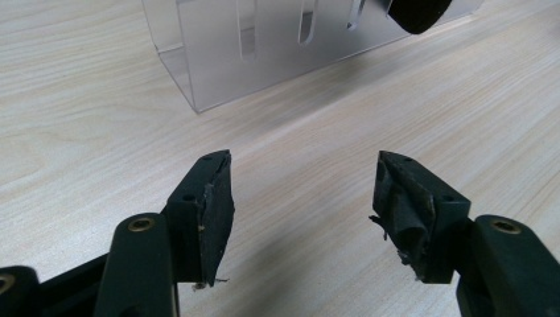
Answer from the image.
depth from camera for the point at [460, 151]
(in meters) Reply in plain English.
Roughly 0.180 m.
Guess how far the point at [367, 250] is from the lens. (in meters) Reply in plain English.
The depth is 0.138 m.
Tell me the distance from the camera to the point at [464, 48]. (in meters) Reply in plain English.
I'd say 0.249 m.
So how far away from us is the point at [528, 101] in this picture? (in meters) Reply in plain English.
Maybe 0.217 m.
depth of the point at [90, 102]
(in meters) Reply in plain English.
The point at [90, 102] sits about 0.169 m away.
